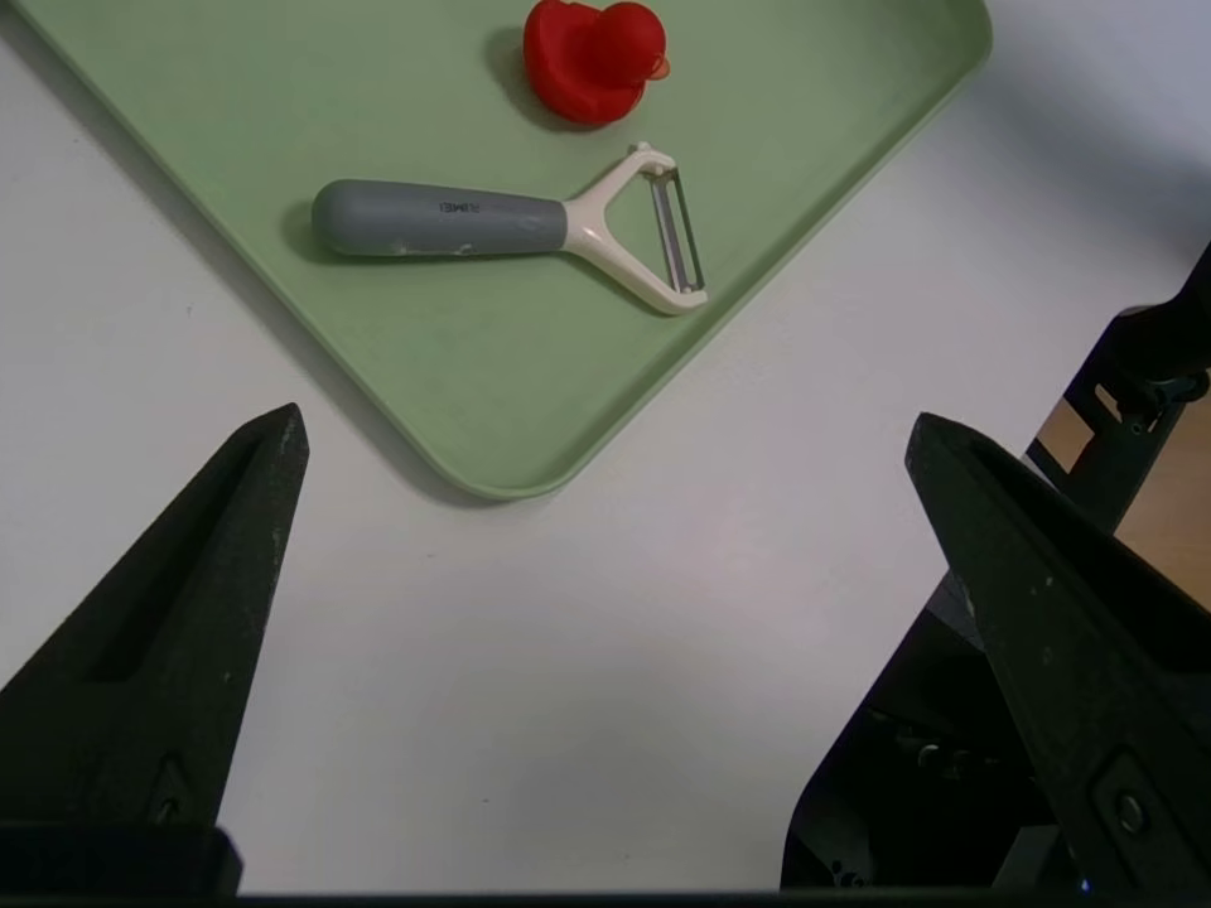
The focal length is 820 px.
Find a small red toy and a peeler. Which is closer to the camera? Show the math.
Small red toy: pixel (592, 48), depth ≈ 28.8 cm
Peeler: pixel (379, 218), depth ≈ 25.2 cm
Depths: 25.2 < 28.8
Closer: peeler
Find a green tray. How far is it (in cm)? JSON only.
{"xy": [278, 96], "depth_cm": 27.1}
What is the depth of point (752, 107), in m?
0.35
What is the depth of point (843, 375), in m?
0.34
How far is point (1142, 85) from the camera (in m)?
0.46
